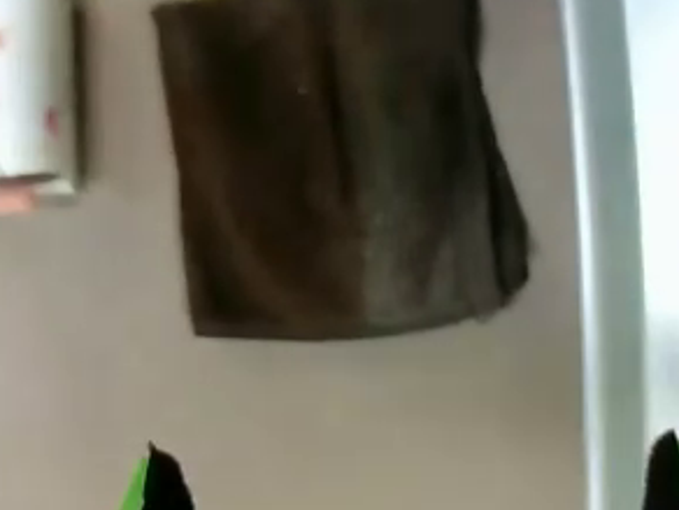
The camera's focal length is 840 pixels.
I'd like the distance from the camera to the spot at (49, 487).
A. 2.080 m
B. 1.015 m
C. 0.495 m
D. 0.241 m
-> C.
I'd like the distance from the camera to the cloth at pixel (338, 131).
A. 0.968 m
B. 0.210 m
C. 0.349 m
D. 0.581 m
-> C.
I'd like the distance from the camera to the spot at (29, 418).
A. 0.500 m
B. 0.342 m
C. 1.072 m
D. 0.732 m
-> A.
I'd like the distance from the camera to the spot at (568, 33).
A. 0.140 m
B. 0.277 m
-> B.
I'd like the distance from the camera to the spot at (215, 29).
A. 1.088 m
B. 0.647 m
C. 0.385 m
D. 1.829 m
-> C.
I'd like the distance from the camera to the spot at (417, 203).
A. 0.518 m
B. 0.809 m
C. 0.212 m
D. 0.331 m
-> D.
